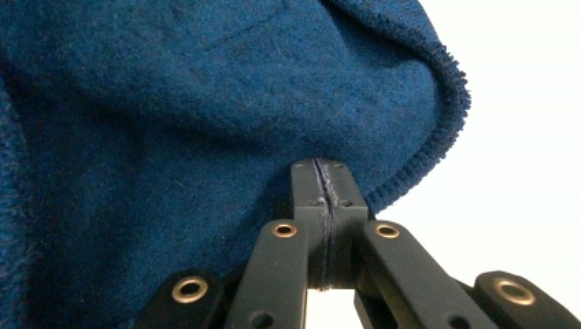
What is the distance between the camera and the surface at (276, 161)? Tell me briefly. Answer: About 107mm.
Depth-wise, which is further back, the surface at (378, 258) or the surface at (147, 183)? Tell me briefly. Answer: I think the surface at (147, 183).
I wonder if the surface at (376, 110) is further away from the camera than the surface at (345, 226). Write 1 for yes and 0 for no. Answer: 1
